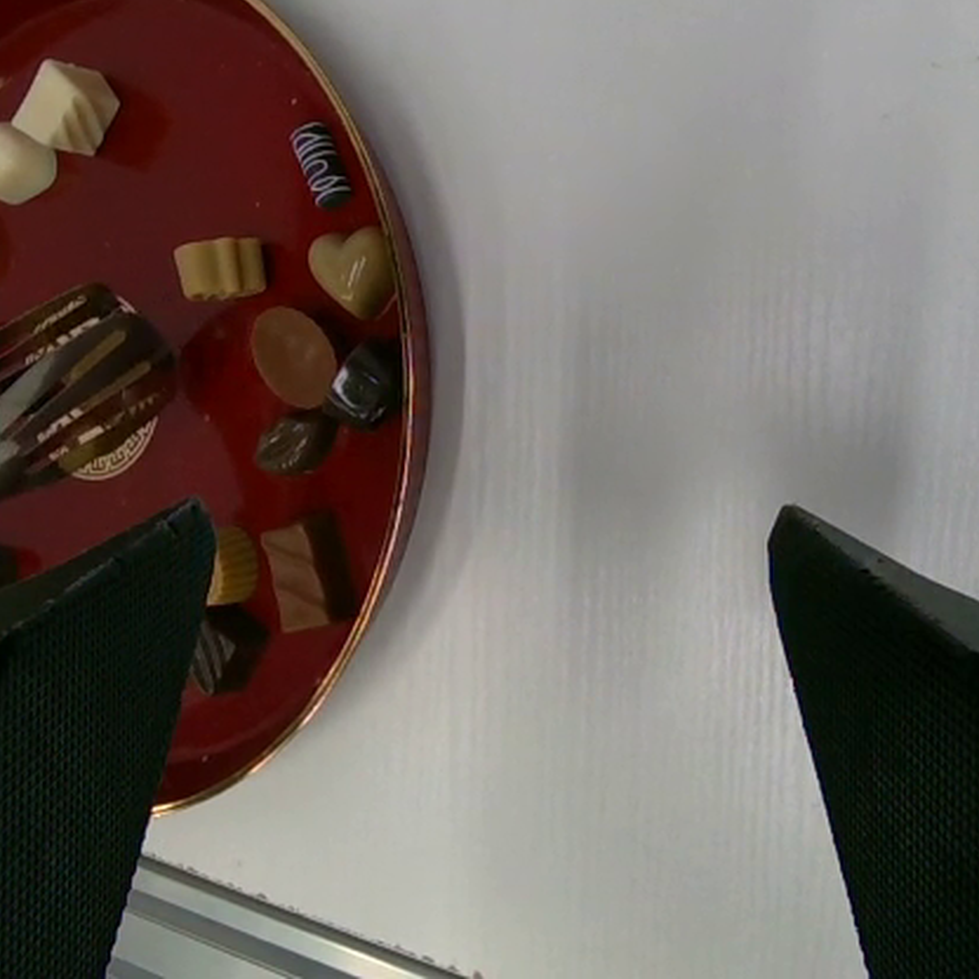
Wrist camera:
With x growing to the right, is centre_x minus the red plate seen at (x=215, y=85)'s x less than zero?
No

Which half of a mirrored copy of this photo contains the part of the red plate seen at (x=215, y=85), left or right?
Right

